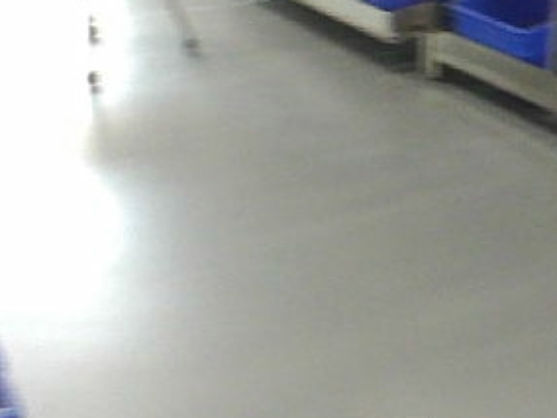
Query: i need the depth for pixel (124, 293)
Options: 2.12 meters | 3.23 meters | 4.93 meters
Result: 2.12 meters
Query: How much distance separates the camera from pixel (293, 148)?
Options: 1.83 meters | 2.85 meters | 4.43 meters | 6.88 meters
Result: 2.85 meters
Query: Can you tell how far pixel (148, 118) is from the camera?
Options: 9.63 meters | 3.16 meters | 5.52 meters | 16.82 meters
Result: 3.16 meters
